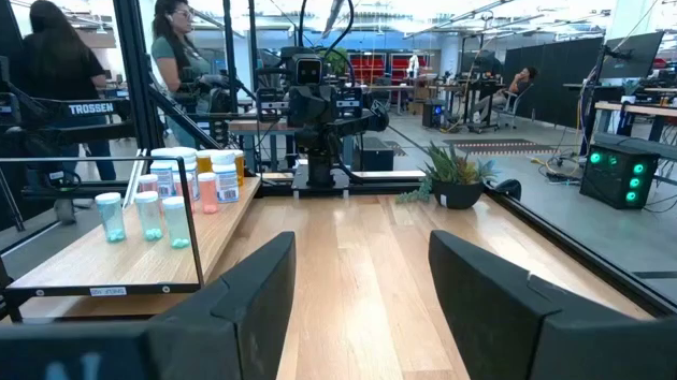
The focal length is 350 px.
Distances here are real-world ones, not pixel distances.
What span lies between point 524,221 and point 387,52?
4039mm

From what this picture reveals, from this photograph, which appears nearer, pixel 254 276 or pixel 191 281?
pixel 254 276

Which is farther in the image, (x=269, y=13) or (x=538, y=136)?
(x=538, y=136)

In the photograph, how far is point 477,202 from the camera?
691 millimetres

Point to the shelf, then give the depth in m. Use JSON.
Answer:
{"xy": [112, 269], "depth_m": 0.389}

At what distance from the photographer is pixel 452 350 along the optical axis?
0.326 m

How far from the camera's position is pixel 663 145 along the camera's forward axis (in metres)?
2.306

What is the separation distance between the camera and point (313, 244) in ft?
1.725

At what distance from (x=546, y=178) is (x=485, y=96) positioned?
1.681 meters

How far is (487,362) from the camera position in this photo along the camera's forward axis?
0.077 meters

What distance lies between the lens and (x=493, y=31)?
4339 mm

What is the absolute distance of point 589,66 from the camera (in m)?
3.230

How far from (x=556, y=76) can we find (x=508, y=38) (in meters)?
0.999

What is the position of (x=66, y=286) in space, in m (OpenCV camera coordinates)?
(-0.291, 0.103, 0.363)

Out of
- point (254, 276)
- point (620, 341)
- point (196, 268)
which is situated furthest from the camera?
point (196, 268)

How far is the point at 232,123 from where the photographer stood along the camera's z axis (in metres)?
1.910

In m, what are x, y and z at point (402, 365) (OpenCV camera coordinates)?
(0.057, 0.158, 0.309)

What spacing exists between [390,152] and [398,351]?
242.3 centimetres
